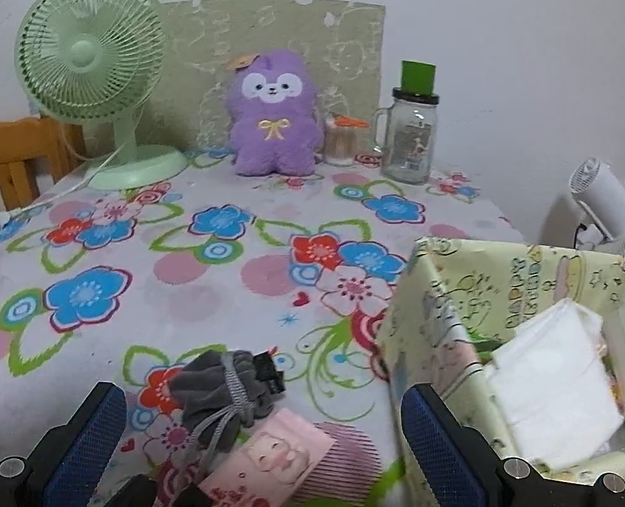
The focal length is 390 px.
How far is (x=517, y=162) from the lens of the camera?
71.7 centimetres

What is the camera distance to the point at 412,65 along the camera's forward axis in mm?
503

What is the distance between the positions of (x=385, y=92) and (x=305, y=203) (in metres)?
0.312

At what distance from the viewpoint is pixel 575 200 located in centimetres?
63.3

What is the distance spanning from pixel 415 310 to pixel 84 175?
0.592 metres

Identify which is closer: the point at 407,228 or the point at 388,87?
the point at 407,228

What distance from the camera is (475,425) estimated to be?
0.122m

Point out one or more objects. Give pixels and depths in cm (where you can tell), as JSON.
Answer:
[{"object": "grey drawstring pouch", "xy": [222, 393], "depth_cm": 19.9}, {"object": "purple plush toy", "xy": [275, 118], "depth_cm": 54.0}, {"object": "table", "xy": [204, 293], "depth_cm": 31.8}, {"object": "patterned sheet", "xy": [329, 44], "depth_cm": 59.9}, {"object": "pale green box", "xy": [454, 306]}, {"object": "green lid", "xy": [418, 77], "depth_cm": 50.8}]

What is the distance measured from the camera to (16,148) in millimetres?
590

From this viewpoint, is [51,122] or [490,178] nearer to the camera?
[51,122]

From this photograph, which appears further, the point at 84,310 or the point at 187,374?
the point at 84,310

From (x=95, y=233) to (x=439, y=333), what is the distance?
39.4 centimetres

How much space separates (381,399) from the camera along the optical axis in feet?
0.781

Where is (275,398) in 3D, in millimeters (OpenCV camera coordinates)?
(-22, 92, 232)

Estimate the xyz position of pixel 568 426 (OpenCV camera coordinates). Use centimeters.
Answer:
(12.6, 7.8, 14.1)

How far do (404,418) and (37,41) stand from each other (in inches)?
22.00

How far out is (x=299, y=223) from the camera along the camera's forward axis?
0.438 metres

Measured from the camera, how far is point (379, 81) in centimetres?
63.7
